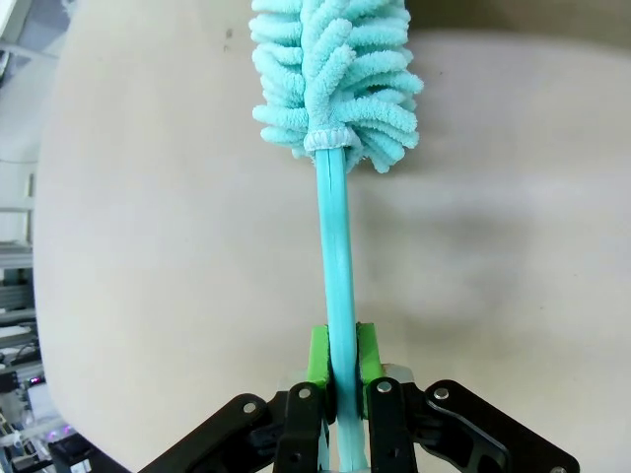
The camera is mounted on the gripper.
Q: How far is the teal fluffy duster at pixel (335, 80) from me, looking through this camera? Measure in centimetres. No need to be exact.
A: Close to 11 cm.
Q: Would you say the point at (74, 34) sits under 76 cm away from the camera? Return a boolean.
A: True
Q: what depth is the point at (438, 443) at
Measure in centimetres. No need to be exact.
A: About 9 cm from the camera.
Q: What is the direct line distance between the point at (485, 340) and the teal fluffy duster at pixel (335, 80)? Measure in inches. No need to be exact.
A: Estimated: 6 in.
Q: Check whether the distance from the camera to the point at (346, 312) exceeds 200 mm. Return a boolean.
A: False
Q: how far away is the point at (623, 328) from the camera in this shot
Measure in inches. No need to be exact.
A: It's roughly 6 in from the lens.
